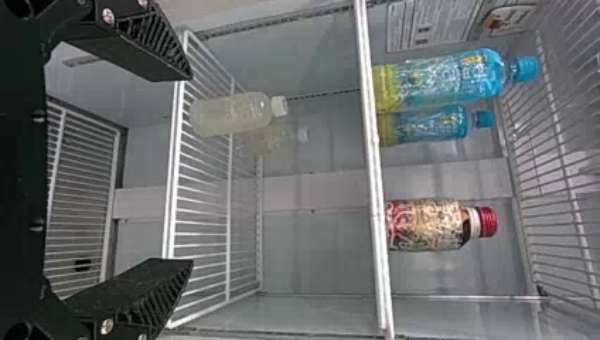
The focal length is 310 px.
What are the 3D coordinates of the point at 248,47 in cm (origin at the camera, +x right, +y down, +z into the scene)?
(-10.2, -22.0, 55.6)

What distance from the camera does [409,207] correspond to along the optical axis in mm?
377

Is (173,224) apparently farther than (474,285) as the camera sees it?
No

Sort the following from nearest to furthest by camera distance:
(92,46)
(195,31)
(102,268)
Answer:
(92,46) → (195,31) → (102,268)

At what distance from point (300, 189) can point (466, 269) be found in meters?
0.396

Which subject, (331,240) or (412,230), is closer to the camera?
(412,230)

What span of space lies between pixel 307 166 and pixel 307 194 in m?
0.075

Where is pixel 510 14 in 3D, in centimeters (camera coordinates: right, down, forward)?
(33.2, -24.9, 49.3)

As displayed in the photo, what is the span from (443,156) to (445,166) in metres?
0.032

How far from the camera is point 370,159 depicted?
36.5 cm

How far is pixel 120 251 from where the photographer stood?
33.32 inches

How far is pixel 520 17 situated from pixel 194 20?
1.737 ft

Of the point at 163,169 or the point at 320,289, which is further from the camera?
the point at 163,169

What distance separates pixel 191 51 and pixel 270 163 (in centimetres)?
34.8

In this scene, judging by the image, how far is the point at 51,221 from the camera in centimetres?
73.4

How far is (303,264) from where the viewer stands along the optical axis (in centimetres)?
71.8

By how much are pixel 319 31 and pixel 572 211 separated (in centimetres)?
47.8

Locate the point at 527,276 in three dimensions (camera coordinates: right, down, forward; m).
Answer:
(0.439, 0.214, 0.601)

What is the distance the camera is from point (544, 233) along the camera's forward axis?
1.901ft

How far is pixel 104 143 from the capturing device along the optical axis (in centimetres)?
87.0

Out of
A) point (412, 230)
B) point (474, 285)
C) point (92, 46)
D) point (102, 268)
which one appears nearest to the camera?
point (92, 46)

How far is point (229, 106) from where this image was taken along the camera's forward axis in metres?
0.473

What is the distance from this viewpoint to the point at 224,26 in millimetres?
503
